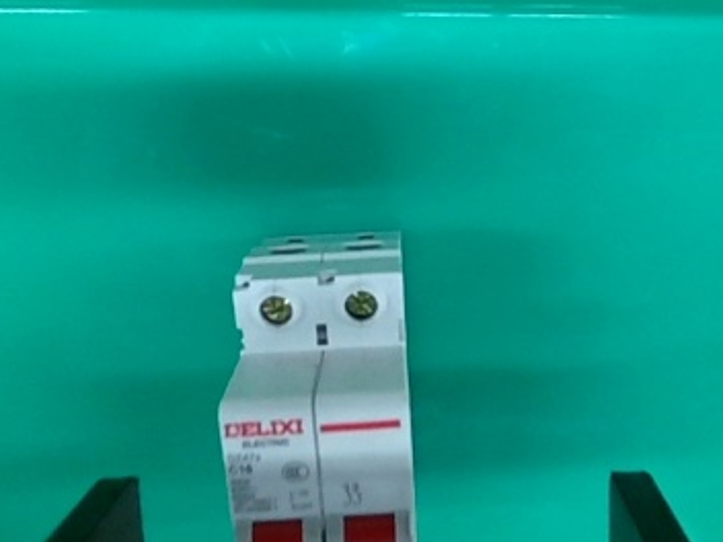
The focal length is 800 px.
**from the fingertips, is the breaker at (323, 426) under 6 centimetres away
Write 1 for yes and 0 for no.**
1

